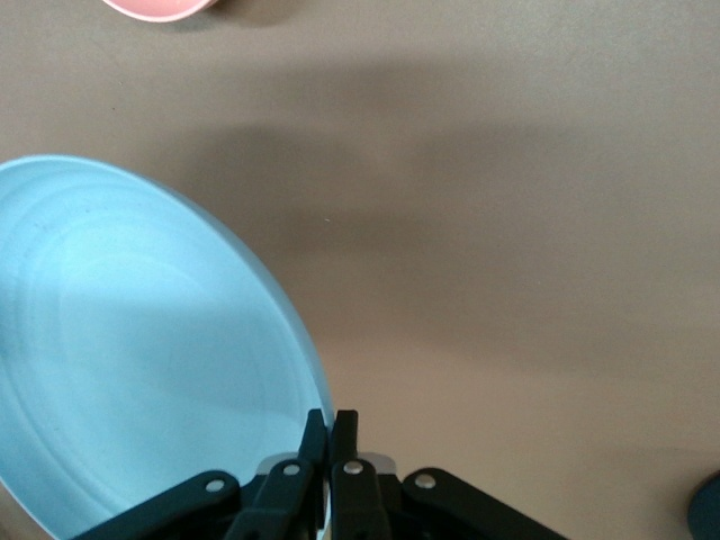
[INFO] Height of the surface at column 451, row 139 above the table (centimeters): 0.0
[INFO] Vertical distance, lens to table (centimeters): 34.1
